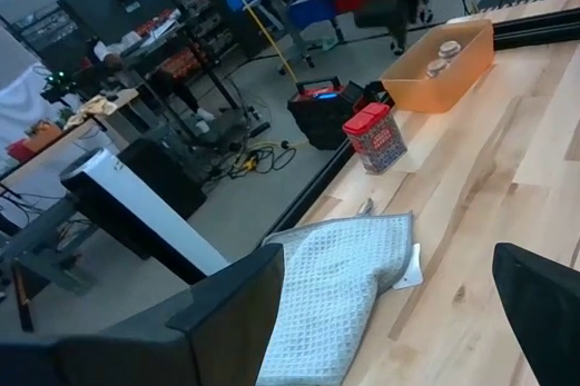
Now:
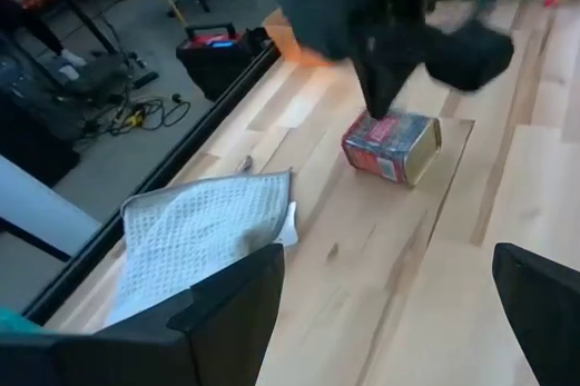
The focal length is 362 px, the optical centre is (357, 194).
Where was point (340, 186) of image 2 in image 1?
[462, 229]
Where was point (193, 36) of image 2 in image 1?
[302, 90]
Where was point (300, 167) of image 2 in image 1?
[420, 210]
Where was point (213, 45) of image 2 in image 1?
[319, 96]
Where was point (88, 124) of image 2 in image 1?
[214, 168]
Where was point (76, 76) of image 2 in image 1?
[207, 129]
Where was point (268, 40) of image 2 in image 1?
[383, 92]
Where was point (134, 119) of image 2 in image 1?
[249, 164]
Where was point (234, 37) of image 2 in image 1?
[338, 89]
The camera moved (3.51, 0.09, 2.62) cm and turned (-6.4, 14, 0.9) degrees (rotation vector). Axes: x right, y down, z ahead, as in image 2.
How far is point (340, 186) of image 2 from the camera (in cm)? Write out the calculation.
In image 1: (462, 229)
Lens distortion: small
Corrected for the turn = (462, 229) rotated by (6.4, -14, -0.9) degrees = (371, 187)
Parallax in x = 371 - 340 = 31 px
Pixels from centre = 371 - 357 = 14 px
Depth = (focal length × move right - pixels from centre × move ahead) / parallax = (362 × 3.51 - 14 × 2.62) / 31 = (1270.62 - 36.68) / 31 = 1233.94 / 31 = 39.8 cm
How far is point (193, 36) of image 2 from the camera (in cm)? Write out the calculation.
In image 1: (302, 90)
Lens distortion: small
Corrected for the turn = (302, 90) rotated by (6.4, -14, -0.9) degrees = (199, 37)
Parallax in x = 199 - 193 = 6 px, too small to triangulate
Estimated depth ≈ 210.4 cm
